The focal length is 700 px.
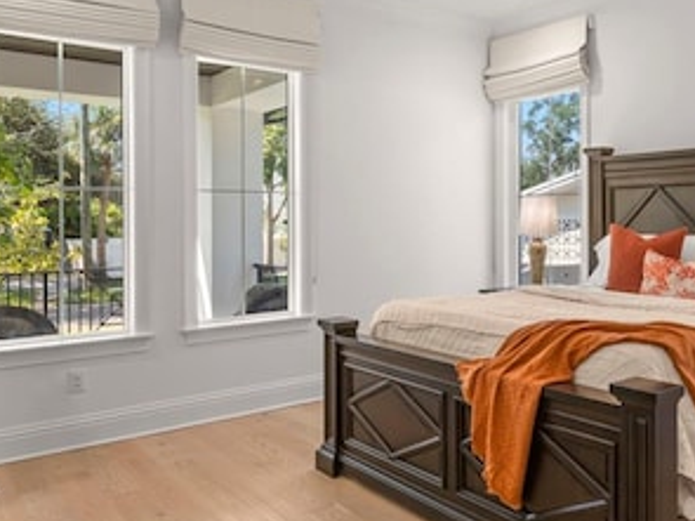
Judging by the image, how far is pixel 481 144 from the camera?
5.64 meters

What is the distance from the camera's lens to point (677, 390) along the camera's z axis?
6.41ft

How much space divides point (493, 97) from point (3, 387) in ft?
12.5

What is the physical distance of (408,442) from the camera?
3049 mm

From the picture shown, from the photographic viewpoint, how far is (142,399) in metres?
4.39

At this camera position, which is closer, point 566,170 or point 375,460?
point 375,460

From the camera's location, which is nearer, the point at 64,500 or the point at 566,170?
the point at 64,500

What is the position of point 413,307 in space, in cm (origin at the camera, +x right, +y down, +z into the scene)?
(32, 21, 320)

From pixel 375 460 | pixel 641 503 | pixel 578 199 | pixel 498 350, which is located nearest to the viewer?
pixel 641 503

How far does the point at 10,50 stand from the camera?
408 cm

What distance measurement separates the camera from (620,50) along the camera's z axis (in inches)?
178

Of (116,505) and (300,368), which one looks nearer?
(116,505)

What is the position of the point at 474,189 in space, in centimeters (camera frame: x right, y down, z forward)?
(106, -59, 564)

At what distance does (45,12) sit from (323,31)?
5.51 feet

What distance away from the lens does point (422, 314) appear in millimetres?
3099

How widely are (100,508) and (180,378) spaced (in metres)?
1.21

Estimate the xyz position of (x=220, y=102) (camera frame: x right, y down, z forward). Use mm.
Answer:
(-778, -1024, 4652)

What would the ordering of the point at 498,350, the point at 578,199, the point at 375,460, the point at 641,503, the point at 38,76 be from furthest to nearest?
1. the point at 578,199
2. the point at 38,76
3. the point at 375,460
4. the point at 498,350
5. the point at 641,503

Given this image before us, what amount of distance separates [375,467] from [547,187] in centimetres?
292

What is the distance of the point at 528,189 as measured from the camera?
18.1ft

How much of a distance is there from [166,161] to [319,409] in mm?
1817

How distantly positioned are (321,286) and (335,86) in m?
1.39

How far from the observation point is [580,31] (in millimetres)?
4703
